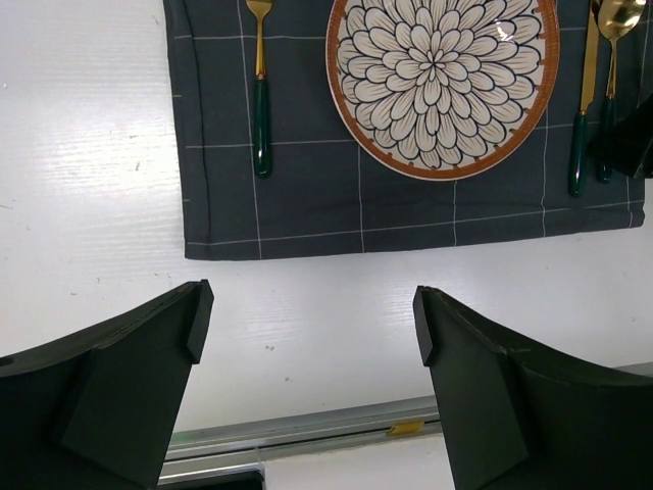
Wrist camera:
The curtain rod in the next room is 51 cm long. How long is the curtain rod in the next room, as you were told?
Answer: 51 cm
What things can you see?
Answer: I can see a patterned plate, a fork, a knife and a spoon on a dark checked cloth, plus a metal rail along the edge of a white surface.
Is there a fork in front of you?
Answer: Yes, there is.
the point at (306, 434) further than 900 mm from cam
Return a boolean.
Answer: false
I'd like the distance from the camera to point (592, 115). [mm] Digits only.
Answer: 398
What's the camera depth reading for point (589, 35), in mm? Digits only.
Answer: 377
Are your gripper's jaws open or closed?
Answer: They are open, with a wide gap between them.
